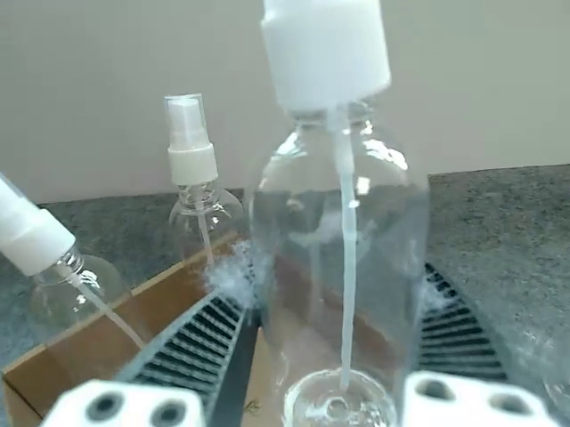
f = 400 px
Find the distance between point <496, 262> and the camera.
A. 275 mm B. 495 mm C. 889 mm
A. 275 mm
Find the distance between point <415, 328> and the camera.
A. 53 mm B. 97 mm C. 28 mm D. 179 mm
B. 97 mm
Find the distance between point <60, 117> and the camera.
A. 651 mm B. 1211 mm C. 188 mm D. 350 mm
D. 350 mm
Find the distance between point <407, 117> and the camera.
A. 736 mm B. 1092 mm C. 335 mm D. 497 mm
C. 335 mm
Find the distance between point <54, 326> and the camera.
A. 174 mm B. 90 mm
A. 174 mm
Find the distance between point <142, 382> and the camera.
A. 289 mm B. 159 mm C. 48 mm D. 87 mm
D. 87 mm
